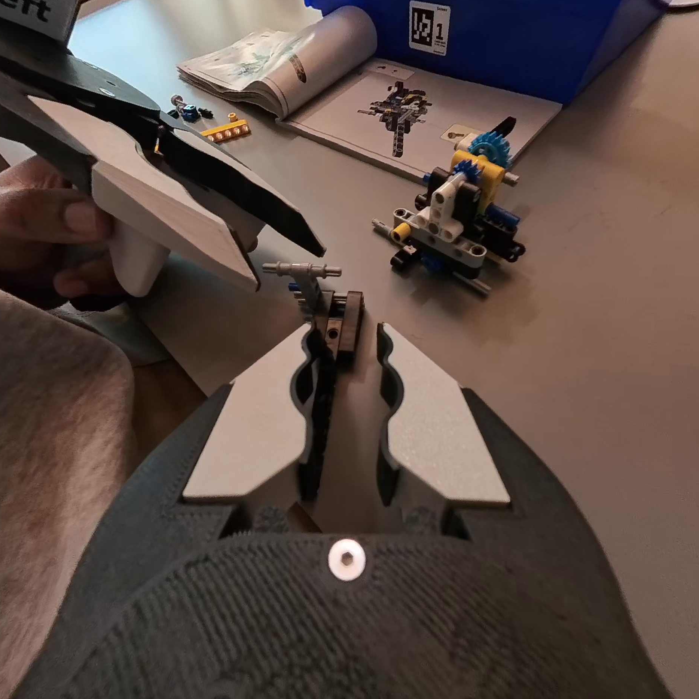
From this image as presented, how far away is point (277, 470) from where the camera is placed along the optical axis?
68 millimetres

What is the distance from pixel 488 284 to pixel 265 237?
0.150 meters

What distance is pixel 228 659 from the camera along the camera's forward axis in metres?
0.040

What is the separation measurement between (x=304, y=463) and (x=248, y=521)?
16mm

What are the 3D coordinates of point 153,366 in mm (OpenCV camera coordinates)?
(-117, 11, 179)

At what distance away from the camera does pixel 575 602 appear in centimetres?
4.8

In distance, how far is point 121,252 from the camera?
133 millimetres

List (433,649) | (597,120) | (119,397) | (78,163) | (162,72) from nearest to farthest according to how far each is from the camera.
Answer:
(433,649)
(78,163)
(119,397)
(597,120)
(162,72)

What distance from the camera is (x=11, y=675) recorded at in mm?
101

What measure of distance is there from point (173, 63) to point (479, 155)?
0.426m

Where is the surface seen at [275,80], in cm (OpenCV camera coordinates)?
(-6.2, -22.2, 25.1)

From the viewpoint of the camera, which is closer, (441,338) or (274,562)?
(274,562)

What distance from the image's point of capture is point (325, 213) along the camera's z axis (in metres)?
0.216

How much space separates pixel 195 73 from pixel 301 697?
460mm

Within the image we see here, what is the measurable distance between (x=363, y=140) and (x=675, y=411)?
0.259 meters

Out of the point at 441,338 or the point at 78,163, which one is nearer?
the point at 78,163

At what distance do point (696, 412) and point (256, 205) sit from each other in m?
0.231

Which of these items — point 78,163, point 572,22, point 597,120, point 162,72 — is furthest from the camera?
point 162,72

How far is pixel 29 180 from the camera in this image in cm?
15.1

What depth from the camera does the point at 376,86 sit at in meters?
0.277

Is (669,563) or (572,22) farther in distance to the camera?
(572,22)

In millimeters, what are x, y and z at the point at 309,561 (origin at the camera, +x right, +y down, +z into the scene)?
(-7, 35, 49)

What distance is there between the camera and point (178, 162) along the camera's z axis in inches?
6.24
